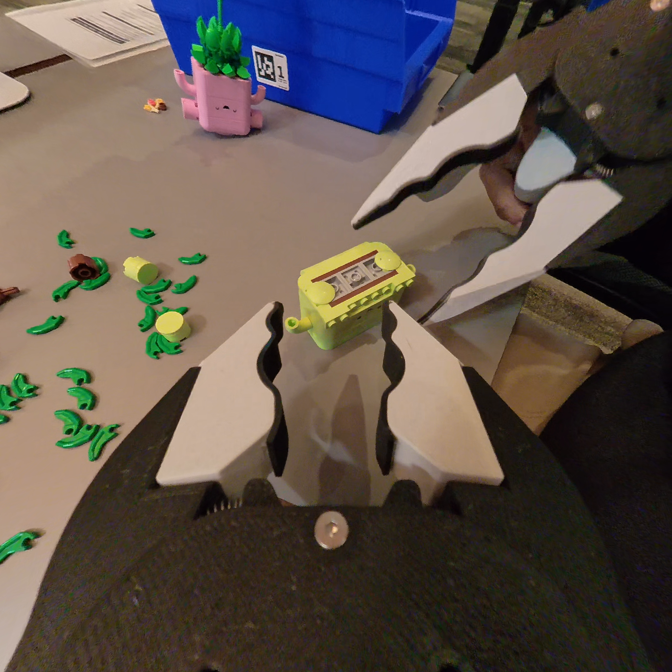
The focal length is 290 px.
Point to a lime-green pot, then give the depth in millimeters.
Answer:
(350,293), 158 millimeters

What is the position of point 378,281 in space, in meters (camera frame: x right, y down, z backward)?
(0.025, -0.031, -0.163)

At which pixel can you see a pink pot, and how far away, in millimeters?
(221, 102), 264 millimeters

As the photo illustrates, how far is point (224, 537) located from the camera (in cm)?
4.9

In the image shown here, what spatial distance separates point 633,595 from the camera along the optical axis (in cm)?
10.2

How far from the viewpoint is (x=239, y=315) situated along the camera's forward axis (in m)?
0.197

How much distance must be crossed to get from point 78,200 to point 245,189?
0.443ft

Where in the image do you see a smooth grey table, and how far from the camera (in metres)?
[254,202], 0.252 metres

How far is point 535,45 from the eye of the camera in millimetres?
132

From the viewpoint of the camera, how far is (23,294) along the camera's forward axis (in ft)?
0.634

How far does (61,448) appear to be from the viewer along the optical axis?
0.151 meters

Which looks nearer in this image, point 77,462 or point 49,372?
point 77,462

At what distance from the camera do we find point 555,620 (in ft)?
0.133

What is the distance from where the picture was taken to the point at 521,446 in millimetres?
69

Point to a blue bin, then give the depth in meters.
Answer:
(328,51), 0.269 meters

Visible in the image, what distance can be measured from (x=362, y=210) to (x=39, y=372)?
0.213m

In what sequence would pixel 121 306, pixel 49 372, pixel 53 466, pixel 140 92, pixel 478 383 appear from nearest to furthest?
pixel 478 383 < pixel 53 466 < pixel 49 372 < pixel 121 306 < pixel 140 92

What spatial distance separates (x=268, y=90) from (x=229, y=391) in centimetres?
38.7

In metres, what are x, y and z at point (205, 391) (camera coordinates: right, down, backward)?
(-0.038, 0.016, -0.084)

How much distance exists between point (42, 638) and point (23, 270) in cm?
25.6

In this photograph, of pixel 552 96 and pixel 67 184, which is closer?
pixel 552 96
